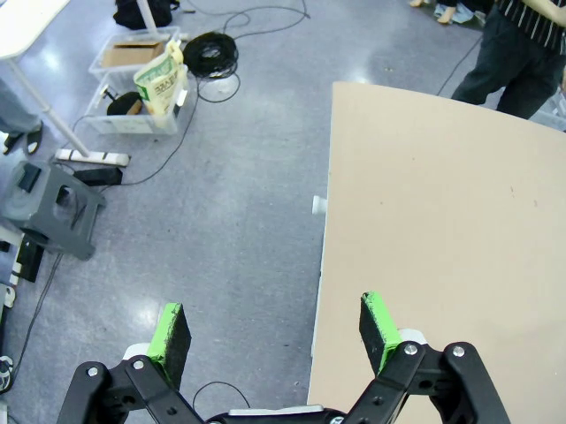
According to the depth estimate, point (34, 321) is four feet from the camera.
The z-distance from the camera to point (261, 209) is five feet.
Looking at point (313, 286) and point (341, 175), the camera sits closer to point (341, 175).
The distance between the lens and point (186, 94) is six feet.
